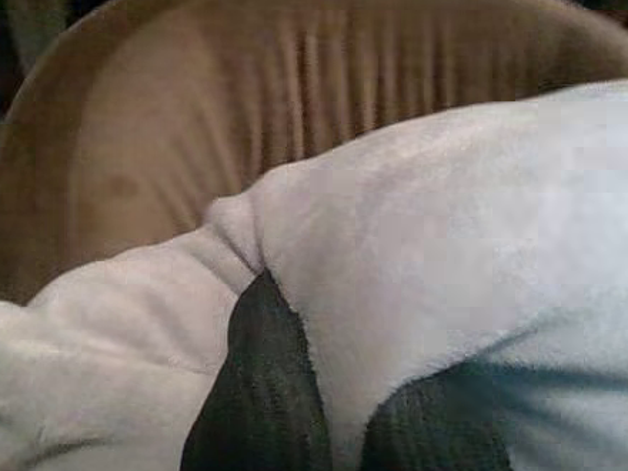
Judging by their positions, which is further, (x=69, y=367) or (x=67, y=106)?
(x=67, y=106)

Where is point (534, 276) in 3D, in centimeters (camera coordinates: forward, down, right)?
(6.8, 0.5, 2.5)

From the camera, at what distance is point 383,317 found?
6.7 cm

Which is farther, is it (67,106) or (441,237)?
(67,106)

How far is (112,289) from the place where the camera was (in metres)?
0.110

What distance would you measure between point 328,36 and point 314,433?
28.62 inches

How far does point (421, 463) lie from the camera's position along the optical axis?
60 mm

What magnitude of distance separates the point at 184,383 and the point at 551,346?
0.057 m

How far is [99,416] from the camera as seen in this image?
9.0 centimetres

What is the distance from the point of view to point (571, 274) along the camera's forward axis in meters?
0.069

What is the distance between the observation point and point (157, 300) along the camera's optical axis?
10.9 cm

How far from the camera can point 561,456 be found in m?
0.077

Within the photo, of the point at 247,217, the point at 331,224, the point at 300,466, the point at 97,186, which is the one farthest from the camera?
the point at 97,186

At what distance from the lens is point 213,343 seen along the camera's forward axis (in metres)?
0.103

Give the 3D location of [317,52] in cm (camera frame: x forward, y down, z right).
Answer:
(73.4, -22.7, 0.3)

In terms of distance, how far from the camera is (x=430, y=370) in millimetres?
66

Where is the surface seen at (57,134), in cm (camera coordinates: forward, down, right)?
(53.4, -9.4, -24.1)

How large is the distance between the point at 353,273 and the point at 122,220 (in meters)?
0.532

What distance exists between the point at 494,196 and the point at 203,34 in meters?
0.663

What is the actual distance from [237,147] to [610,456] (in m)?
0.663

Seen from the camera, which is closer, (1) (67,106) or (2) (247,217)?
(2) (247,217)

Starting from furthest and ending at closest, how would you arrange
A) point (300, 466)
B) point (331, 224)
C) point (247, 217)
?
point (247, 217)
point (331, 224)
point (300, 466)

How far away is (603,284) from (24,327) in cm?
9.0
